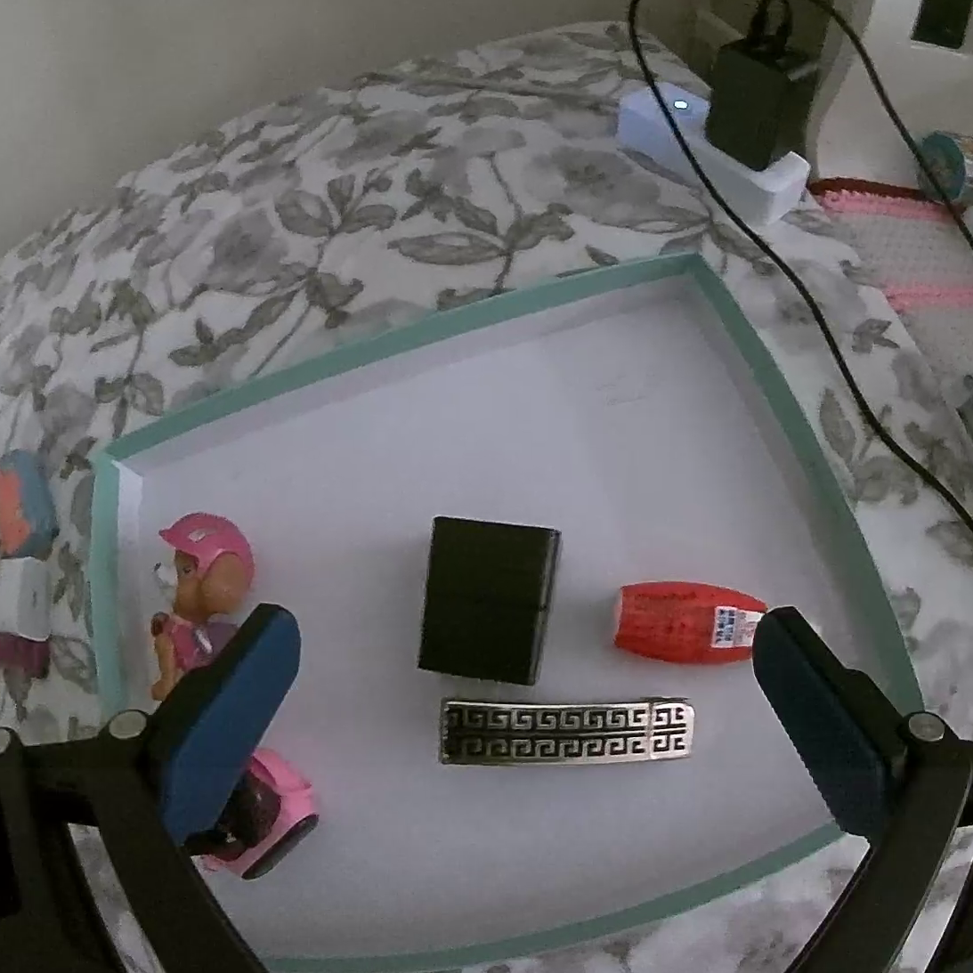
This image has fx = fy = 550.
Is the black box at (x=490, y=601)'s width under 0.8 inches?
Nope.
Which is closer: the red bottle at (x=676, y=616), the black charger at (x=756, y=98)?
The red bottle.
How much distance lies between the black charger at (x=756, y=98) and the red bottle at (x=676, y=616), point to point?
9.4 inches.
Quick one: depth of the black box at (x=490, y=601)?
6.6 inches.
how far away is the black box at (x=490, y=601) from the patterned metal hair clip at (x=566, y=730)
1.9 inches.
